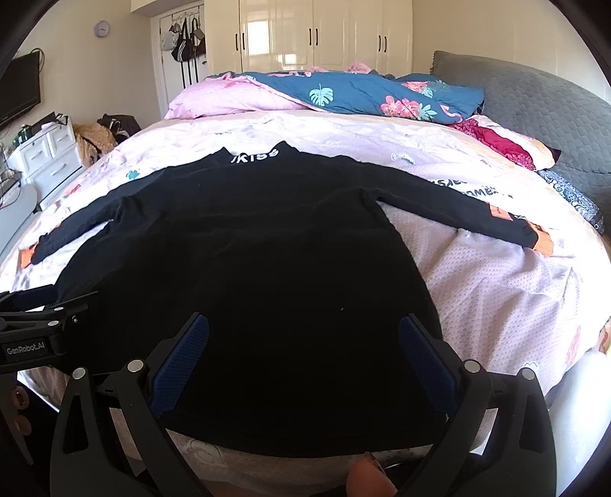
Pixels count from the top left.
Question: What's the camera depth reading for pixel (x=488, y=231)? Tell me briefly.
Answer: Roughly 24.3 cm from the viewpoint.

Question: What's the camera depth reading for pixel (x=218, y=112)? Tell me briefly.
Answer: Roughly 102.8 cm from the viewpoint.

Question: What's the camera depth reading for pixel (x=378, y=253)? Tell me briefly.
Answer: Roughly 20.3 cm from the viewpoint.

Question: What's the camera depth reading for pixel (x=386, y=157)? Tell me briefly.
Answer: Roughly 44.1 cm from the viewpoint.

